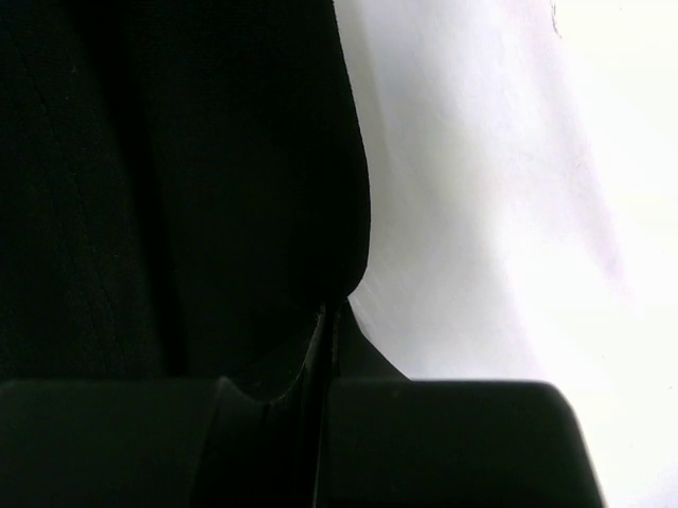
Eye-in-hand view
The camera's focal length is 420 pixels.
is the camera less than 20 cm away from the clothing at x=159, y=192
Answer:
Yes.
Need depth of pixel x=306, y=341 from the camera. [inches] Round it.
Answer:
4 in.
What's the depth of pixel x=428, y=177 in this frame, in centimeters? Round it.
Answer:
13 cm.
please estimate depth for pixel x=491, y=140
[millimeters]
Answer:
131 mm.
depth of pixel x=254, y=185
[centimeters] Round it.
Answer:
12 cm.
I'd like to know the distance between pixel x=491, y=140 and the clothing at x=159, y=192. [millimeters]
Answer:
103 mm.
